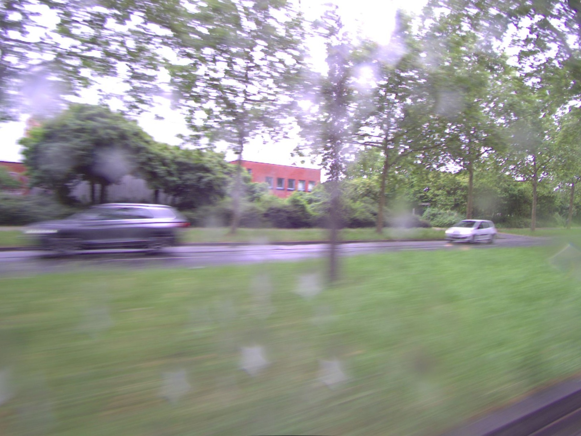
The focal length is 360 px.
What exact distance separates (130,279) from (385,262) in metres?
5.28

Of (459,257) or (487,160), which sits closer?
(459,257)

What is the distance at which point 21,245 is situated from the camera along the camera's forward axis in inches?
506

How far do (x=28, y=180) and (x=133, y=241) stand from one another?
15122mm

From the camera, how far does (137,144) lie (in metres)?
22.9

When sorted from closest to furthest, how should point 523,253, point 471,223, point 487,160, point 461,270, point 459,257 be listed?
point 461,270 < point 459,257 < point 523,253 < point 471,223 < point 487,160

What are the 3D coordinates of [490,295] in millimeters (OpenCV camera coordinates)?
(2833, 1057, 5039)

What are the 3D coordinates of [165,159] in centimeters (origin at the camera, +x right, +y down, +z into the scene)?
(-846, -379, 2441)

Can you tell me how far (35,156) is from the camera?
72.5 ft

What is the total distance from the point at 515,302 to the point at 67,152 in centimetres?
2295

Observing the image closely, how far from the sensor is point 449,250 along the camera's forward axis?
31.3 ft

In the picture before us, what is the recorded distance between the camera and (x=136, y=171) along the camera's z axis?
879 inches

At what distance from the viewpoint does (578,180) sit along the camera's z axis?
4918 cm

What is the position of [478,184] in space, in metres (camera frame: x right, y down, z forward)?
(22.79, -3.94, 43.14)

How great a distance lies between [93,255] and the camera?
10.9 meters

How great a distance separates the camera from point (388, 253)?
8.62m

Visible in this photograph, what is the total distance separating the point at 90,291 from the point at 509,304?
6074 mm

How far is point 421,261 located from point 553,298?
286 cm

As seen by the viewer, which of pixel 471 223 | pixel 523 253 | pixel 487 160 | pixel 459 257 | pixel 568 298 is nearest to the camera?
pixel 568 298

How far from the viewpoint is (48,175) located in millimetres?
21617

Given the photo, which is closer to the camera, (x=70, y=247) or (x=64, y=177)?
(x=70, y=247)

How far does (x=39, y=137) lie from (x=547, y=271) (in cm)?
2563

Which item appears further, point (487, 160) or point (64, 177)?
point (487, 160)
